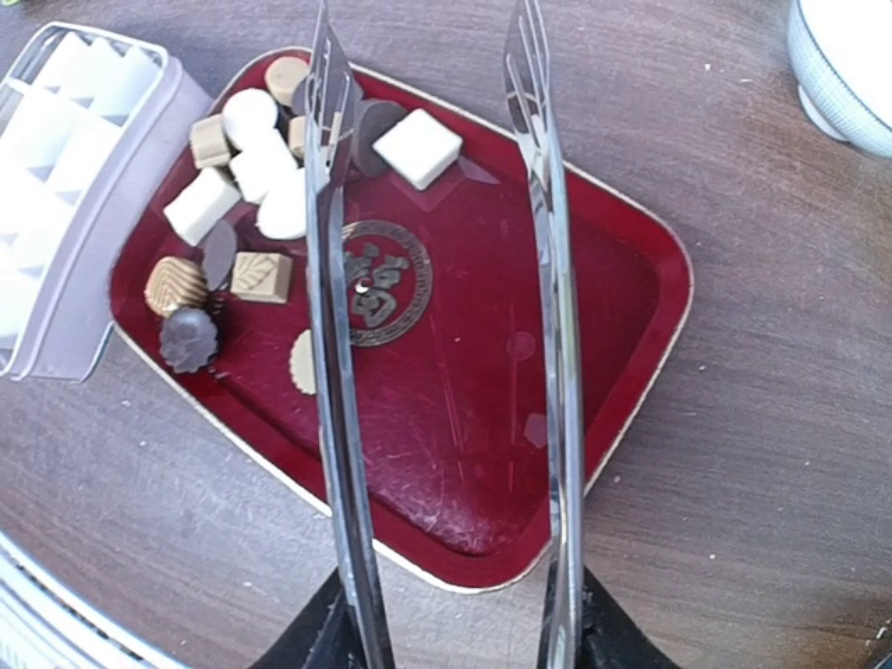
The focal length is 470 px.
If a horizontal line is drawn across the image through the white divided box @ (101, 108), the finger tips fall below it.
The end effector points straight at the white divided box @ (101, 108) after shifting 18.3 centimeters to the left and 12.1 centimeters up.
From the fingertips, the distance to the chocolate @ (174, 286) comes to 17.7 centimeters.
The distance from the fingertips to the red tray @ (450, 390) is 10.3 centimeters.
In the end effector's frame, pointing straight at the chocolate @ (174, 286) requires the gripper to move up.
